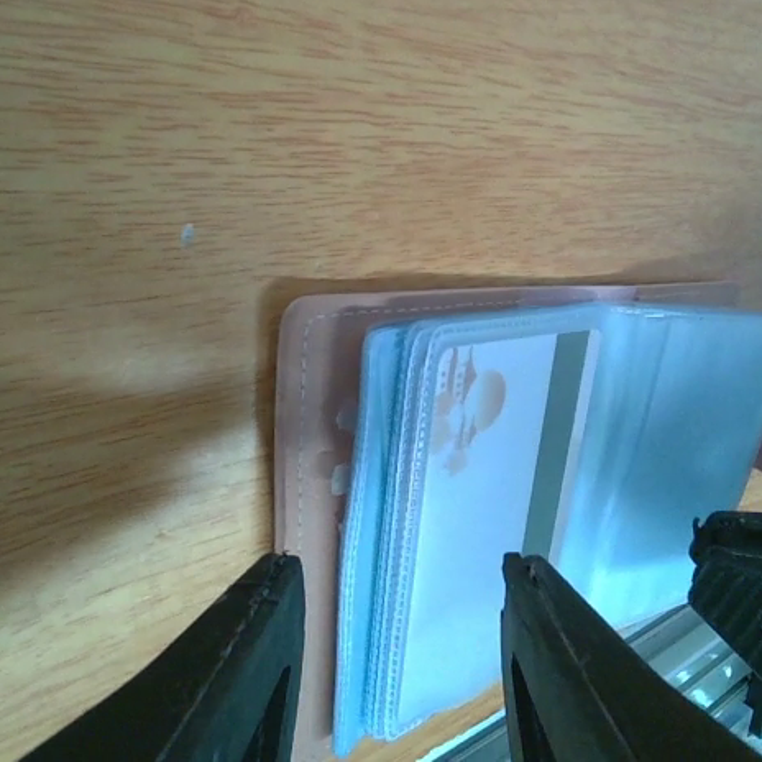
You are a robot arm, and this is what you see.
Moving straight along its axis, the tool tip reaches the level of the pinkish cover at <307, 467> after 3.2 centimetres.
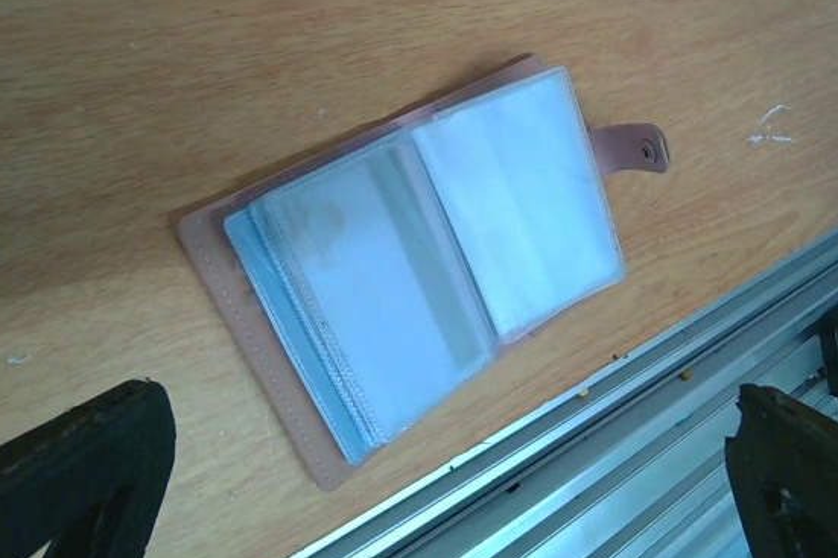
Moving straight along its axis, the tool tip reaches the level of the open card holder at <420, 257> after 11.1 centimetres.
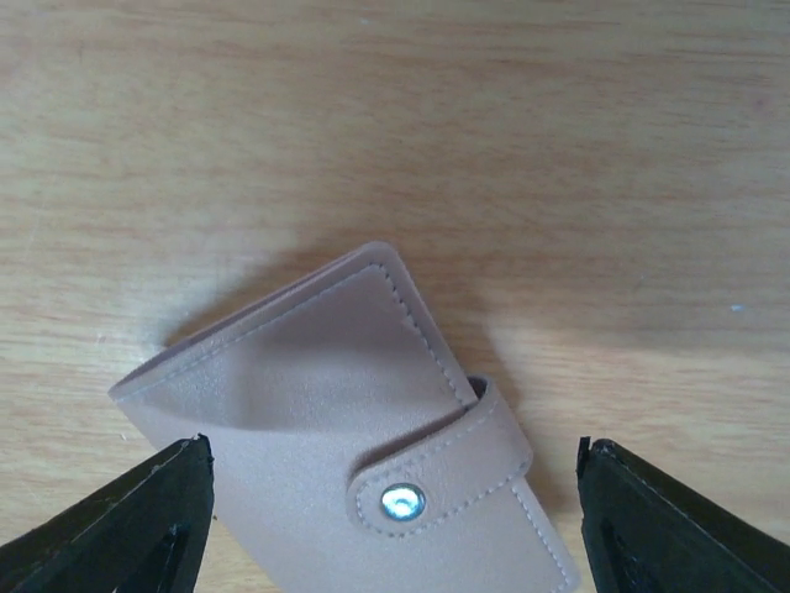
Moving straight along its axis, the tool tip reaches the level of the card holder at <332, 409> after 1.3 centimetres.
